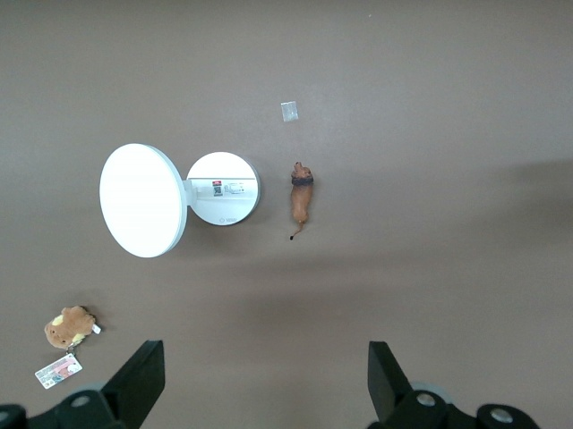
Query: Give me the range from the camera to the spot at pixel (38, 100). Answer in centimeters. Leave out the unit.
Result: 58.3
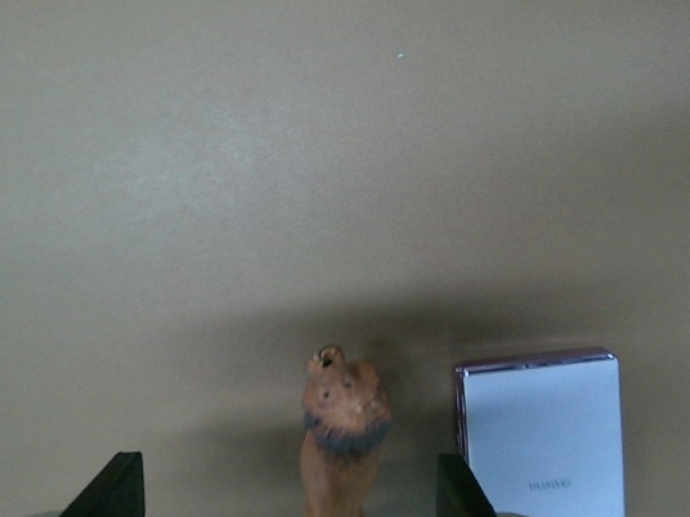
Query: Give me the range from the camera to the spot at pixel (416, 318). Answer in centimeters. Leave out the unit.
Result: 23.6
